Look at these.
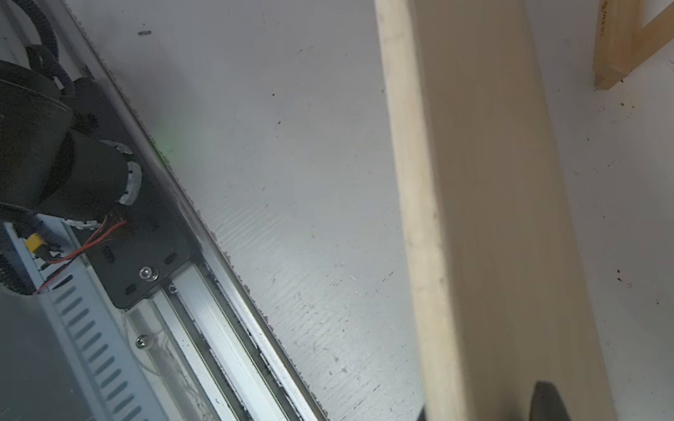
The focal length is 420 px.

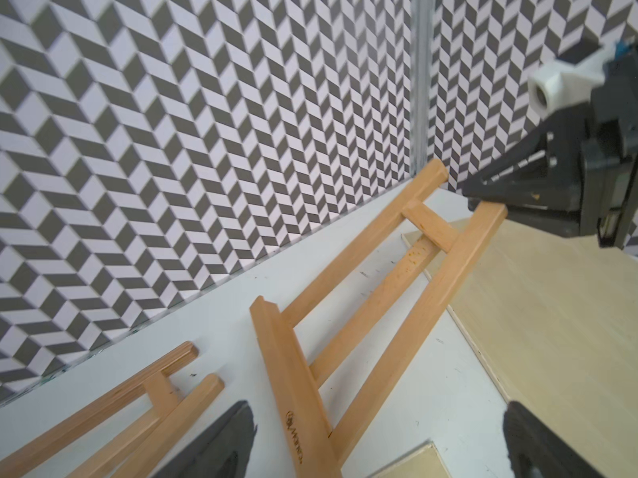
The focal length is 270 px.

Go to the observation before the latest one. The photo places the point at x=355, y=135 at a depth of 393 mm.
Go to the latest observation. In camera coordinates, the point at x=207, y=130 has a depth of 423 mm.
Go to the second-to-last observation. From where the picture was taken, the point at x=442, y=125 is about 84 mm away.
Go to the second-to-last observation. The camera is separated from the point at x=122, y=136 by 438 mm.
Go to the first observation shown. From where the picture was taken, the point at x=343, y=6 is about 421 mm away.
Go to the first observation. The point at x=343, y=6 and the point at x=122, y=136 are 226 mm apart.
